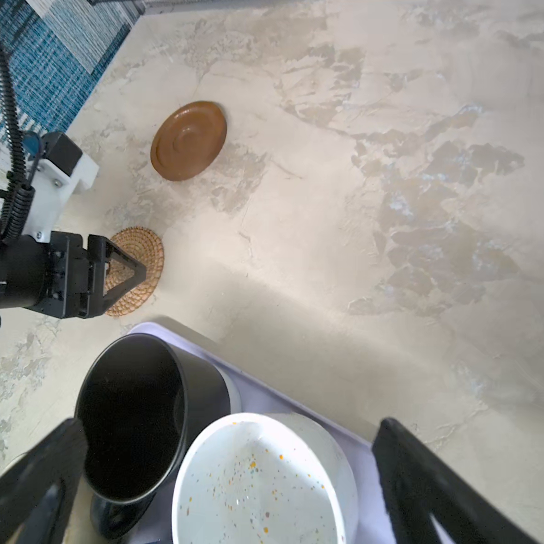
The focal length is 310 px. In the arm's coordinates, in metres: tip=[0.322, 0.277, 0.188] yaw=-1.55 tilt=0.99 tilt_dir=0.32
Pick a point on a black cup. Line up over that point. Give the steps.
Black cup: pixel (134, 411)
Where the gripper would land: (289, 435)
Offset right in the image ~ -0.134 m
Offset up in the image ~ 0.015 m
Image right, in the arm's axes = (cos(yaw), sin(yaw)) = (cos(-1.55), sin(-1.55)) = (0.021, -1.000)
Image up, in the arm's axes = (-sin(yaw), cos(yaw)) = (1.000, 0.021)
Move = offset right * image right + offset up * image up = -0.134 * (0.021, -1.000) + 0.015 * (1.000, 0.021) = (0.012, 0.134) m
Target = tip + move = (0.322, 0.277) + (0.012, 0.134) = (0.334, 0.411) m
Length of the move = sqrt(0.012**2 + 0.134**2) = 0.135 m
Lined up before moving (within 0.02 m)? 0.135 >= 0.02, so no
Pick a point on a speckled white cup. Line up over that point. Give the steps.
Speckled white cup: pixel (264, 479)
Where the gripper would land: (289, 435)
Offset right in the image ~ -0.048 m
Offset up in the image ~ -0.030 m
Image right, in the arm's axes = (cos(yaw), sin(yaw)) = (cos(-1.55), sin(-1.55)) = (0.021, -1.000)
Image up, in the arm's axes = (-sin(yaw), cos(yaw)) = (1.000, 0.021)
Move = offset right * image right + offset up * image up = -0.048 * (0.021, -1.000) + (-0.030) * (1.000, 0.021) = (-0.031, 0.047) m
Target = tip + move = (0.322, 0.277) + (-0.031, 0.047) = (0.291, 0.324) m
Length of the move = sqrt((-0.031)**2 + 0.047**2) = 0.056 m
Lined up before moving (within 0.02 m)? 0.056 >= 0.02, so no
